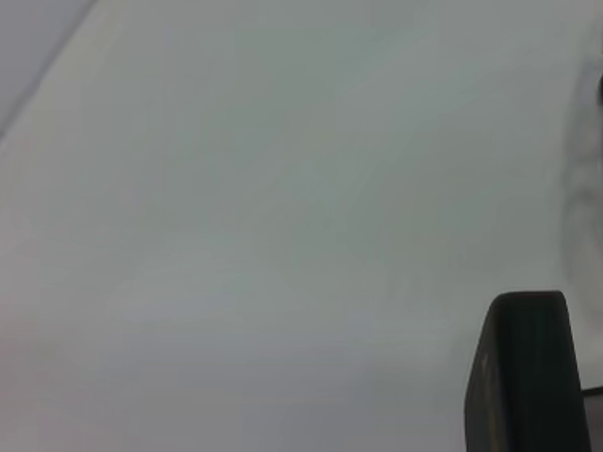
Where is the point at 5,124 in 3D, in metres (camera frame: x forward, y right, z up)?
(0.509, -0.152, 0.053)

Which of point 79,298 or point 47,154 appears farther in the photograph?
point 47,154

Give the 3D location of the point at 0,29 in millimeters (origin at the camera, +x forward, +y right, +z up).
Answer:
(496, -150, 99)

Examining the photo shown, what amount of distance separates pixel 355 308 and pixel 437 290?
0.107 ft

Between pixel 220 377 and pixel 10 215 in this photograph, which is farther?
pixel 10 215

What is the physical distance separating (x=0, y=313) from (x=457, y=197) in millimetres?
203

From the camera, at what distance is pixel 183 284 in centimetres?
41.5

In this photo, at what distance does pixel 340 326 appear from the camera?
38.0cm

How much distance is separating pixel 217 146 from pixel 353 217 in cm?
8.8

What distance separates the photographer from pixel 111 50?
1.763 ft

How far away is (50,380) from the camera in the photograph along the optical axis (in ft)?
1.315

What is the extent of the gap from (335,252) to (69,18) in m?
0.238

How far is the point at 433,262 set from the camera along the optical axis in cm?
38.8

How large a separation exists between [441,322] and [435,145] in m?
0.095

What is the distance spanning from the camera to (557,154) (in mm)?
408

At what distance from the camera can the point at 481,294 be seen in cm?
37.2

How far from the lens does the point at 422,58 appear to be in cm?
47.0

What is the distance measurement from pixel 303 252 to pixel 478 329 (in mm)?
84

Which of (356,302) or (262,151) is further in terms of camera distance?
(262,151)

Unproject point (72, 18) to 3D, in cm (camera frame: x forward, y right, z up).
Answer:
(55.0, -12.8, 11.6)

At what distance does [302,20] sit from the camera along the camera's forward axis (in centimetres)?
51.4
